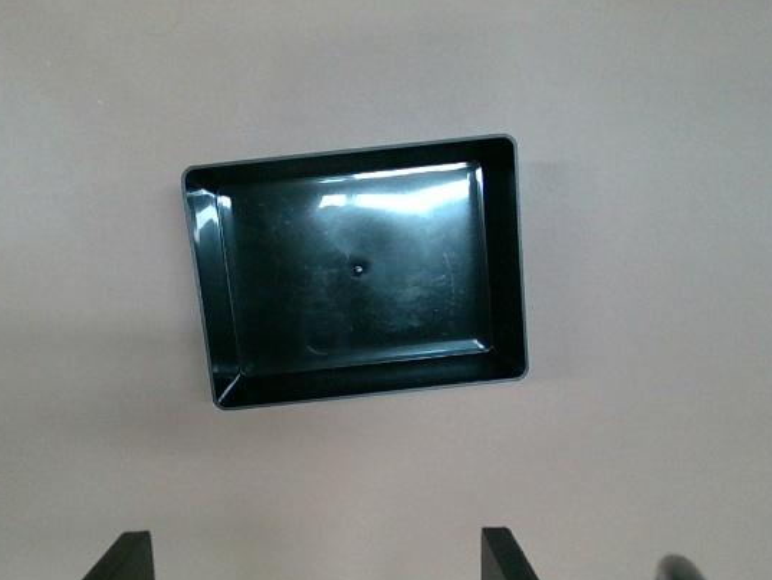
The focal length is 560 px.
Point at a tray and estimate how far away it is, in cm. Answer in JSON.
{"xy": [358, 271], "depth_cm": 64.5}
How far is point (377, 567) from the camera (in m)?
0.703
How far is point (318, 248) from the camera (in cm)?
64.0
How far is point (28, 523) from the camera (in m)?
0.690
